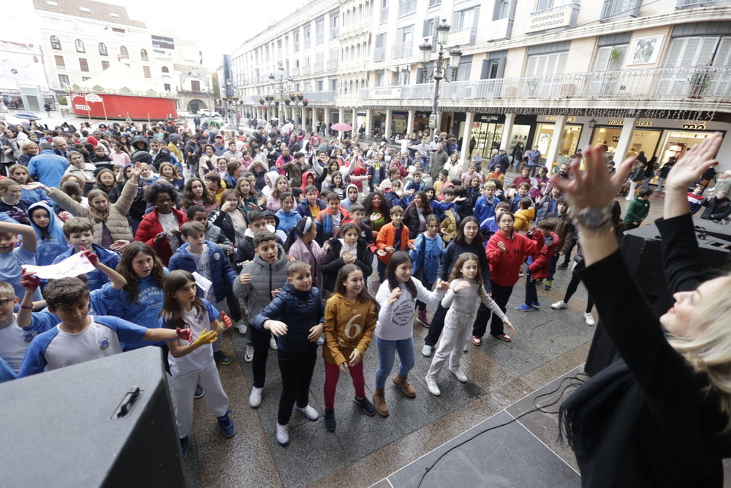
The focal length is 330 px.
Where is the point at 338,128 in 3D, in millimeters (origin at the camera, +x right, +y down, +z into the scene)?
(-1736, -7516, 21703)

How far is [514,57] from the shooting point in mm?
19562

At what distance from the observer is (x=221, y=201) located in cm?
571

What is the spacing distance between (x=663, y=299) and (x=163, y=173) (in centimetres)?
842

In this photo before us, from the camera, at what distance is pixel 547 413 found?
3.76 metres

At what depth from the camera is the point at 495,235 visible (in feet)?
16.0

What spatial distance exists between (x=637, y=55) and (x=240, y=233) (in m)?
18.7

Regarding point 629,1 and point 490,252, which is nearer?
point 490,252

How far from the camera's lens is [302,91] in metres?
46.4

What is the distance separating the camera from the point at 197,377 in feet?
10.3

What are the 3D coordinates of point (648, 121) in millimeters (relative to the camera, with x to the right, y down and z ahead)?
(13802, -5948, 16250)

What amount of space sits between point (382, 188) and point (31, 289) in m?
6.43

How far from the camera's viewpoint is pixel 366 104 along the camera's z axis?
105 ft

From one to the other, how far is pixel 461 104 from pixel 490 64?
283 cm

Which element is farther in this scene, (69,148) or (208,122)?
(208,122)

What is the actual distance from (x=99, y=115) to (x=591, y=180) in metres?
54.9

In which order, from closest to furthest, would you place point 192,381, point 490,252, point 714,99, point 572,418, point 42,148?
point 572,418
point 192,381
point 490,252
point 42,148
point 714,99

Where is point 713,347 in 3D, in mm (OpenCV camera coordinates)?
(1158, 343, 1111)

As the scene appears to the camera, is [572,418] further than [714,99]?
No

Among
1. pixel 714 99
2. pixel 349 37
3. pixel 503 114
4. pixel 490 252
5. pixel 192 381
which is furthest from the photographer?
pixel 349 37

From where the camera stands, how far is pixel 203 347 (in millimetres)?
3062

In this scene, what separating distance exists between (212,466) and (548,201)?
25.0 ft

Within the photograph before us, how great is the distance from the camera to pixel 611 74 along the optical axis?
49.3ft
